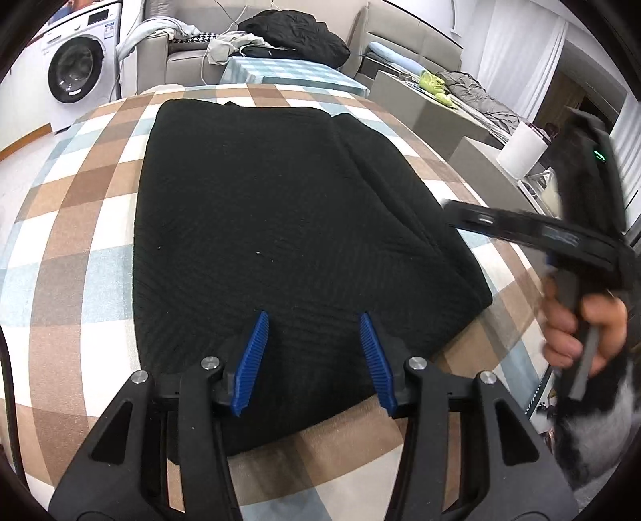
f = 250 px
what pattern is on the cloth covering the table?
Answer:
Checked plaid
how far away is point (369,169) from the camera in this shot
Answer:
10.0in.
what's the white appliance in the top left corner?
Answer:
A front-loading washing machine
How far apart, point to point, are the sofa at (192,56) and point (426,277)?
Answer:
74.5in.
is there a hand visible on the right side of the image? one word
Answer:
Yes
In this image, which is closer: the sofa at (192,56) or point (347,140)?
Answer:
Point (347,140).
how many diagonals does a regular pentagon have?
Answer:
A regular pentagon has five diagonals.
